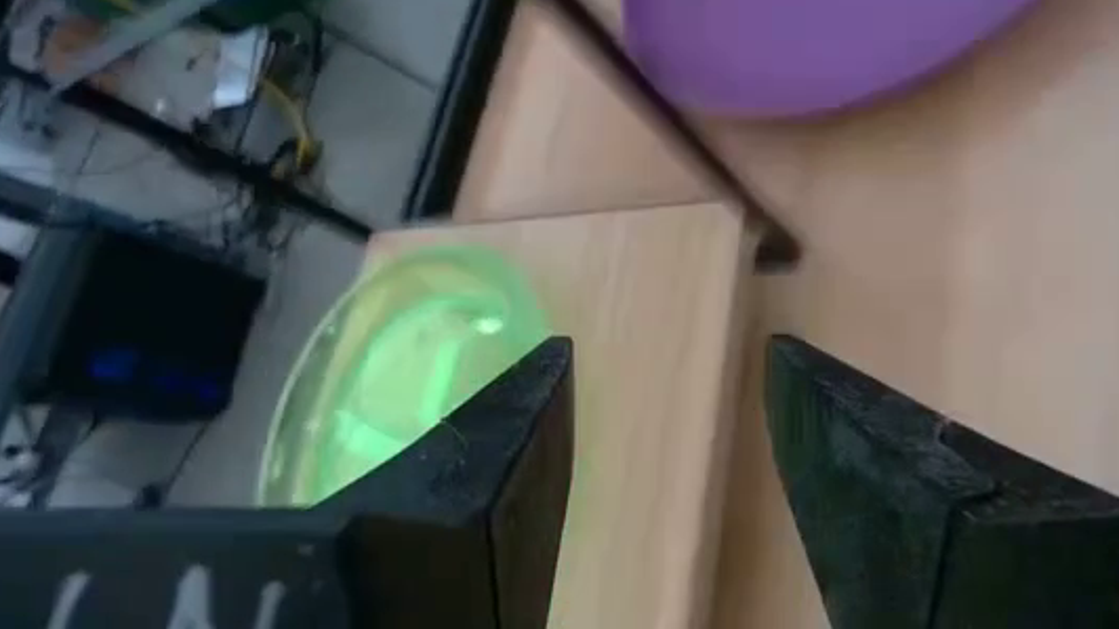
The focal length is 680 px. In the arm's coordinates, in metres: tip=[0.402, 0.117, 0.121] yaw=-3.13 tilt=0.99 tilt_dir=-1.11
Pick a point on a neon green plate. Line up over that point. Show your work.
Neon green plate: pixel (432, 325)
Spot straight below the gripper: (873, 489)
Gap right in the image ≈ -0.145 m
Gap up in the image ≈ 0.070 m
Image right, in the arm's axes = (cos(yaw), sin(yaw)) = (cos(-3.13), sin(-3.13)) = (-1.000, -0.012)
Image up, in the arm's axes = (-sin(yaw), cos(yaw)) = (0.012, -1.000)
Move = gap right × image right + gap up × image up = -0.145 × (-1.000, -0.012) + 0.070 × (0.012, -1.000) = (0.146, -0.068) m
Goal = tip + move = (0.402, 0.117) + (0.146, -0.068) = (0.548, 0.049) m
Distance to move = √(0.146² + (-0.068)²) = 0.161 m
Lined up before moving (within 0.02 m)? 0.161 ≥ 0.02, so no
